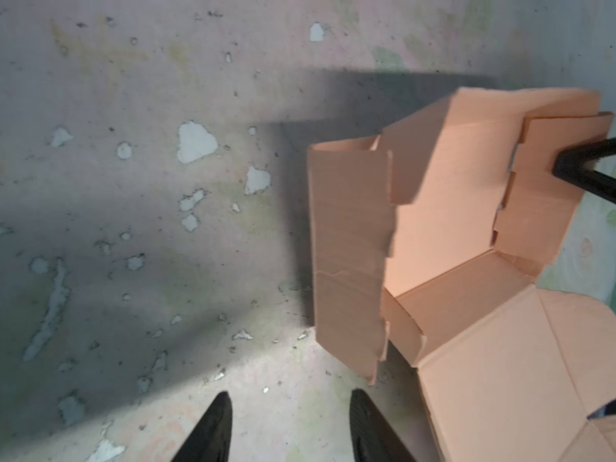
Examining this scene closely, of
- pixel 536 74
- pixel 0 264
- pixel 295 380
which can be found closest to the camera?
pixel 0 264

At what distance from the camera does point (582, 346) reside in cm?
21.0

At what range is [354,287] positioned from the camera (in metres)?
0.115

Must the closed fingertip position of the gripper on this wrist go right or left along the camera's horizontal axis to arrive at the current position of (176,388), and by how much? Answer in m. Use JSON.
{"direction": "left", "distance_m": 0.058}

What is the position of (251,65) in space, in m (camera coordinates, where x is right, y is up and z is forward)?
(-0.032, 0.084, 0.148)

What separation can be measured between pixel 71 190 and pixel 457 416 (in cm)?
23.1

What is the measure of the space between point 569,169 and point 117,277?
282 mm

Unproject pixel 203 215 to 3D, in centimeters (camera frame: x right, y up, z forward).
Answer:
(-5.4, 0.7, 13.1)

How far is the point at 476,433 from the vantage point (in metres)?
0.157

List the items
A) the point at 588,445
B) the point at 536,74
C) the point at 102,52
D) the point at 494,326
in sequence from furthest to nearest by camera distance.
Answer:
the point at 536,74 → the point at 588,445 → the point at 494,326 → the point at 102,52

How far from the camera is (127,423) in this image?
4.30 inches

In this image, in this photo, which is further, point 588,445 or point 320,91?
point 588,445

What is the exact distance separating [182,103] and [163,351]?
11.5cm

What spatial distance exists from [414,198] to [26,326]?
15.9 cm

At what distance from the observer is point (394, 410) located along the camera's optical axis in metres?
0.184

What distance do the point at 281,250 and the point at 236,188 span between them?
4.1cm

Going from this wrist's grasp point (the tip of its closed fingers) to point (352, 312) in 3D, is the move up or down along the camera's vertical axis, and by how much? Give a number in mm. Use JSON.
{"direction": "up", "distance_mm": 22}

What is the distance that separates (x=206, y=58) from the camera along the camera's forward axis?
5.39 inches

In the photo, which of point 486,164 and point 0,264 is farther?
point 486,164

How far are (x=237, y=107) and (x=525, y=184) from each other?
21.7 cm

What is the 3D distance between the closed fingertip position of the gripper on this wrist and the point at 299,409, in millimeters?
74

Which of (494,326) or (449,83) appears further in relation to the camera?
(449,83)

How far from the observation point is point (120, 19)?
0.394ft

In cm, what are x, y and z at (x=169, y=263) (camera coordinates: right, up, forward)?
(-6.9, -1.5, 12.2)

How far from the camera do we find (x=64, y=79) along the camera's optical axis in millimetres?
109

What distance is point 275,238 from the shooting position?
0.487 ft

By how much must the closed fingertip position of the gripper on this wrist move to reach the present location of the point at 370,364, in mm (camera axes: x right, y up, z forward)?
(36, 0, 30)
